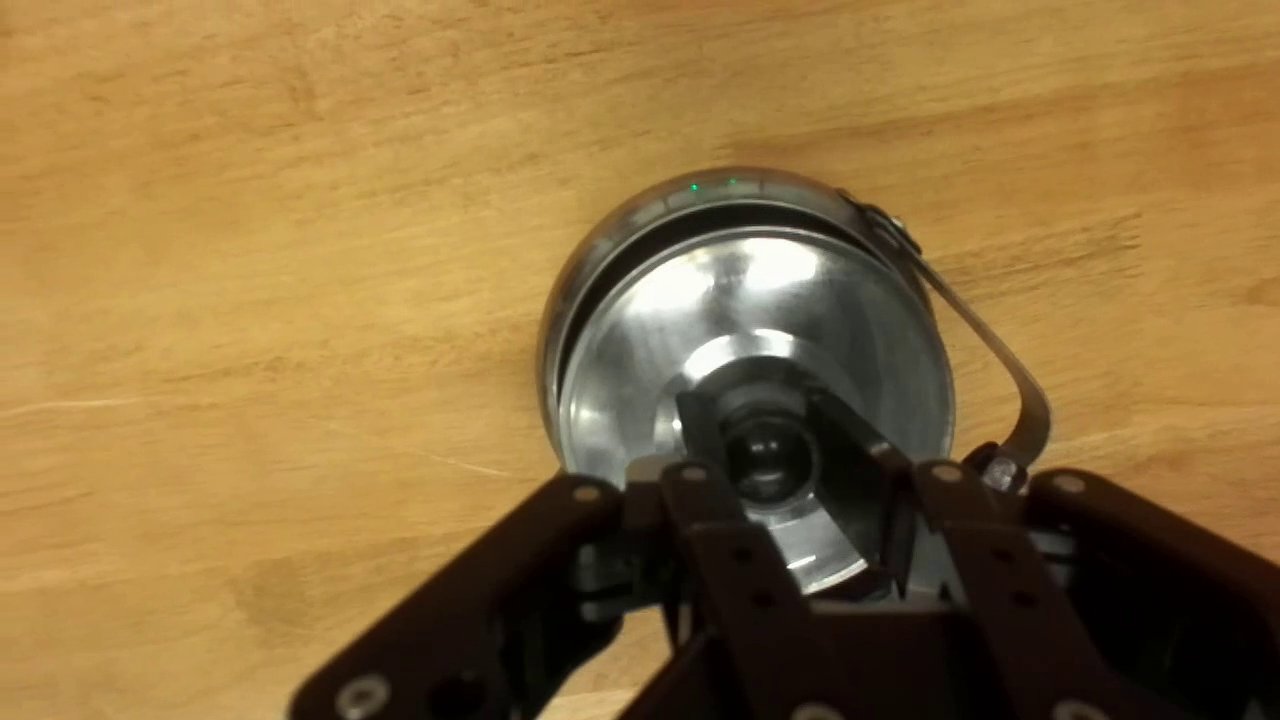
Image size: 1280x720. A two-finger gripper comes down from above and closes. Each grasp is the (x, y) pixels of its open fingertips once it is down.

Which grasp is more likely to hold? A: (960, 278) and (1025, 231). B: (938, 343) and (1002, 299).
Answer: B

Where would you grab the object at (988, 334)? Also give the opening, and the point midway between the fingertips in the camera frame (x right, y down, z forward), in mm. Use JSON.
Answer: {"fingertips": [[966, 221], [1032, 461]], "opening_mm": 87, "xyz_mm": [120, -6, 246]}

